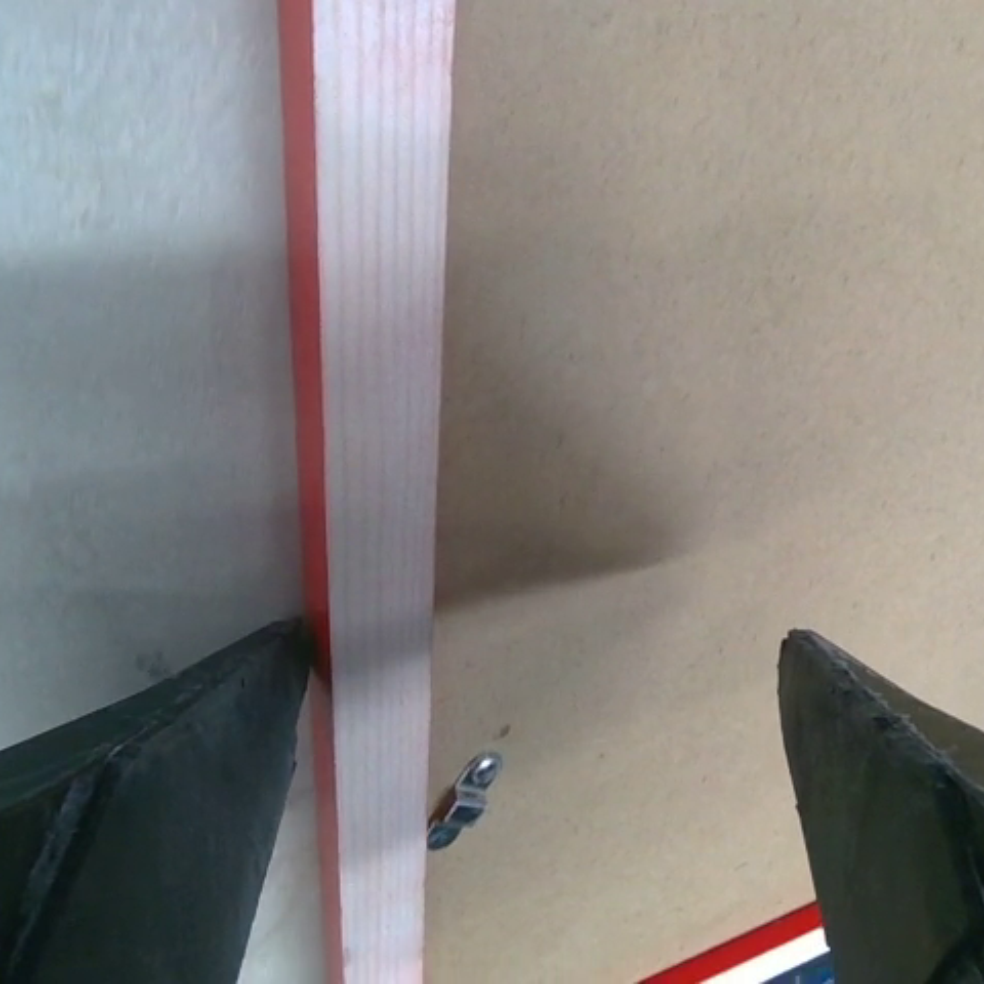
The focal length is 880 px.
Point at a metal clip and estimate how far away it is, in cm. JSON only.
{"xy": [458, 810], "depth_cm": 18.8}
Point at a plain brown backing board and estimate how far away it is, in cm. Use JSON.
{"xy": [929, 275], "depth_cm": 17.4}
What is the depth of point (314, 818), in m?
0.17
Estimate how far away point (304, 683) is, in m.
0.15
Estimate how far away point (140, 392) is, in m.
0.12
